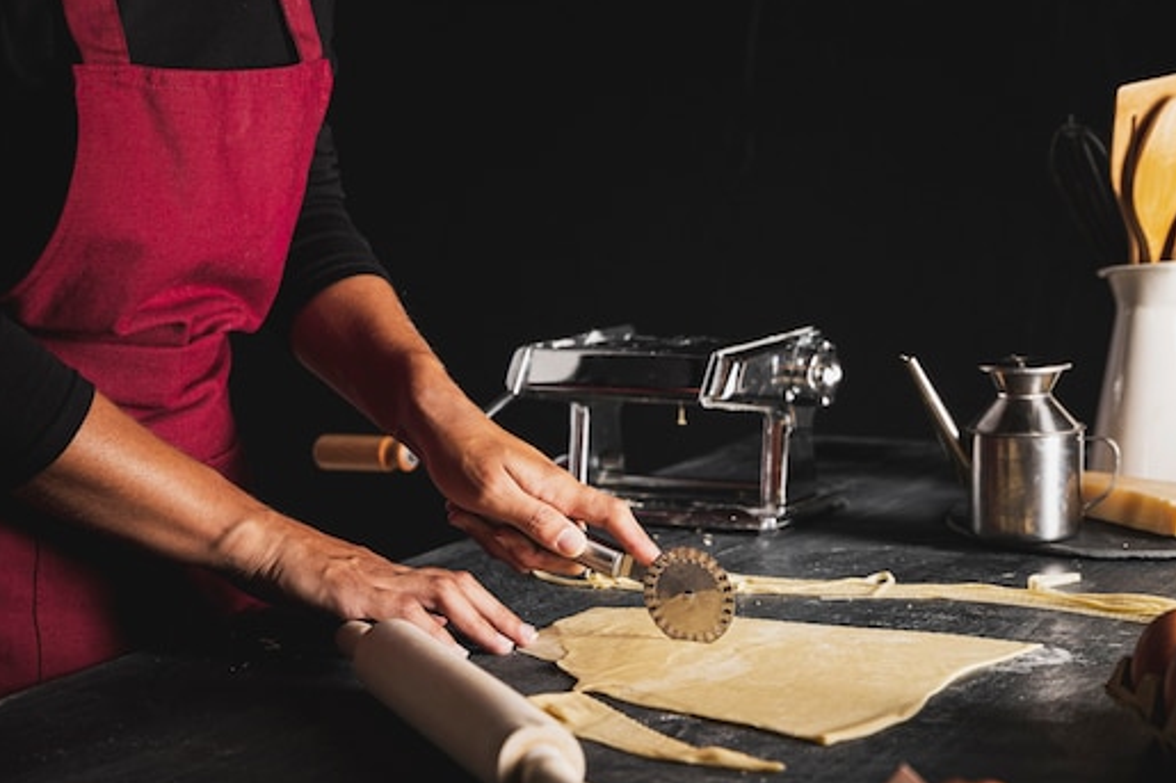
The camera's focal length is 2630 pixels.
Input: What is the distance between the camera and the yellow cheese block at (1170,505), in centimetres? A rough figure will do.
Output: ~221 cm
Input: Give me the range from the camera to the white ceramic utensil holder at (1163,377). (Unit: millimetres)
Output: ~2343 mm
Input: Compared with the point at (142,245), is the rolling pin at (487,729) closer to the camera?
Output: Yes
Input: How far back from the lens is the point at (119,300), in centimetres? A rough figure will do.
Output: ~207 cm
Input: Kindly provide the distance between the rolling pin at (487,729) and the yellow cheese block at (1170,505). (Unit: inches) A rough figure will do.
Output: ~32 in
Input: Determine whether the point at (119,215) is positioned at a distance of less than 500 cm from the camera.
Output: Yes
